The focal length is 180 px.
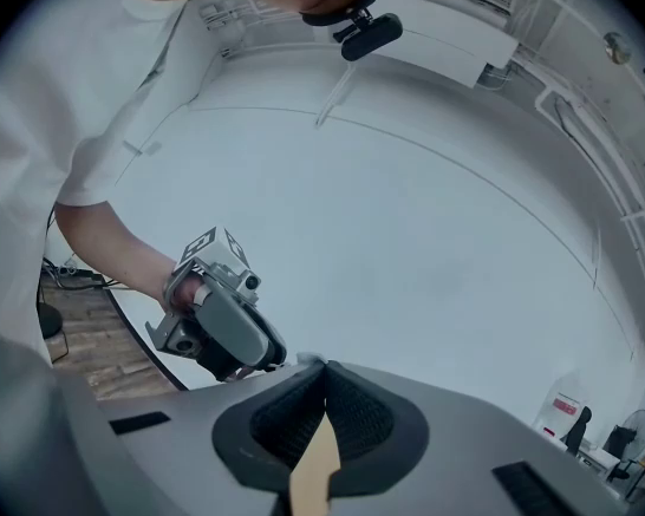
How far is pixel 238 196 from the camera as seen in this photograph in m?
1.047

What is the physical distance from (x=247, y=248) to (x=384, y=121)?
119.5 cm

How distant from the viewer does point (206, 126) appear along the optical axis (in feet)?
4.094

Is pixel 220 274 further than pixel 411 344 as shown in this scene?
No

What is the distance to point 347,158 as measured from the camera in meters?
0.983

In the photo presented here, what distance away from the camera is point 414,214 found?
87.3 centimetres

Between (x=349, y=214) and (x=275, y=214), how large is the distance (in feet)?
1.331

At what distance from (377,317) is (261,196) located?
3.048 ft

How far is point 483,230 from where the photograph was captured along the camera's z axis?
0.799 m

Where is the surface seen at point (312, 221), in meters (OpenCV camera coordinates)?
(-0.053, -0.195, 0.944)

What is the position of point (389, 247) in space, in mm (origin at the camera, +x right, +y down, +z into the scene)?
(333, -56, 860)

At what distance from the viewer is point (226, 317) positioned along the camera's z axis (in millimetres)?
133

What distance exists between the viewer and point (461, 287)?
30.21 inches

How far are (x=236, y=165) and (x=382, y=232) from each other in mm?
1038

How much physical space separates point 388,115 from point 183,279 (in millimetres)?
1444

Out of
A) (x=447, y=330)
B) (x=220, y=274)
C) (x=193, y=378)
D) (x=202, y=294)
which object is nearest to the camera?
(x=202, y=294)

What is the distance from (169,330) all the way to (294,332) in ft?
2.499

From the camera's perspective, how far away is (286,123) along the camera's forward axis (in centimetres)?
110.1

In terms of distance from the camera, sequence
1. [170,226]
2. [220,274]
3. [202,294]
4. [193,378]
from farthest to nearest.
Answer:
1. [170,226]
2. [193,378]
3. [220,274]
4. [202,294]

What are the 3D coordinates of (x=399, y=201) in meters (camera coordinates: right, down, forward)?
(0.411, -0.308, 0.896)

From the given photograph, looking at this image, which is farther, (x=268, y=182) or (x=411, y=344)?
(x=268, y=182)

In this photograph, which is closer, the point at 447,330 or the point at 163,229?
the point at 447,330

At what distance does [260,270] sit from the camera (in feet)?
3.077
